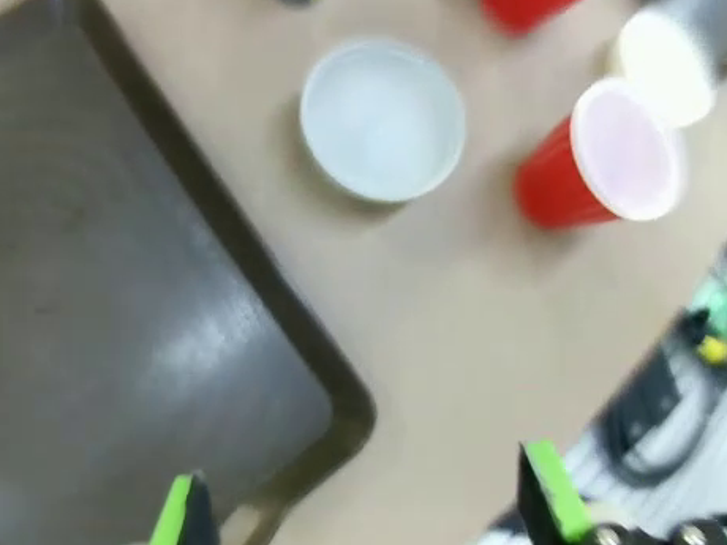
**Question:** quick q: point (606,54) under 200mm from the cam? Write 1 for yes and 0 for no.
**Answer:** 0

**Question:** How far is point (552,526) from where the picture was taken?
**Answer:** approx. 10.0cm

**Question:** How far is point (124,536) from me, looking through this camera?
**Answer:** approx. 31.7cm

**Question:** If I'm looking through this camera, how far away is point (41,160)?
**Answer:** approx. 32.5cm

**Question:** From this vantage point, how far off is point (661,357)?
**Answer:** approx. 67.2cm

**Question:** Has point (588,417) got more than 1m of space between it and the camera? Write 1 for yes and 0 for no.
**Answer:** 0

